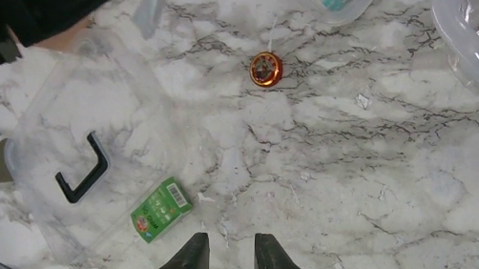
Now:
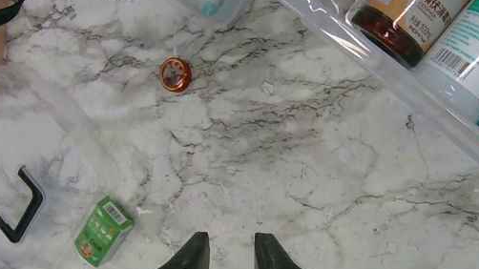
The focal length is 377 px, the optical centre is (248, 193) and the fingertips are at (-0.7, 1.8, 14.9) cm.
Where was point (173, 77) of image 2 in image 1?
[264, 72]
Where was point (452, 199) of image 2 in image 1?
out of view
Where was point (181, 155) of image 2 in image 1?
[255, 151]
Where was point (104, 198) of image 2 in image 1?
[169, 179]
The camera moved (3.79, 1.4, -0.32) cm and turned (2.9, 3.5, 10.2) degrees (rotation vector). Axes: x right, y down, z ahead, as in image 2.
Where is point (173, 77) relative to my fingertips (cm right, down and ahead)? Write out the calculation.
Same point in image 1: (264, 72)
Lens distortion: small
Corrected for the turn = (264, 72) rotated by (-2.9, -3.5, -10.2) degrees = (221, 94)
Shift in x = 221 − 173 = 48 px
Pixels from centre = 221 − 248 = -27 px
Depth = (focal length × move right − pixels from centre × move ahead) / shift = (377 × 3.79 − (-27) × (-0.32)) / 48 = (1428.83 − 8.64) / 48 = 1420.19 / 48 = 29.6 cm
Right of the camera = (x − centre x) × depth / focal length = (173 − 248) × 29.6 / 377 = -5.9 cm
Down from the camera = (y − centre y) × depth / focal length = (77 − 193) × 29.6 / 377 = -9.1 cm
Offset = (right, down, depth) − fingertips = (-5.9, -9.1, 29.6) − (-0.7, 1.8, 14.9) = (-5.2, -10.9, 14.7) cm
Between the fingers? no
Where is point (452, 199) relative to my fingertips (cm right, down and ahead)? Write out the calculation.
Same point in image 1: out of view, so can't triangulate
Depth ≈ 23.6 cm
Right of the camera = (x − centre x) × depth / focal length = (452 − 248) × 23.6 / 377 = 12.8 cm
Down from the camera = (y − centre y) × depth / focal length = (199 − 193) × 23.6 / 377 = 0.4 cm
Offset = (right, down, depth) − fingertips = (12.8, 0.4, 23.6) − (-0.7, 1.8, 14.9) = (13.5, -1.4, 8.7) cm
Between the fingers? no
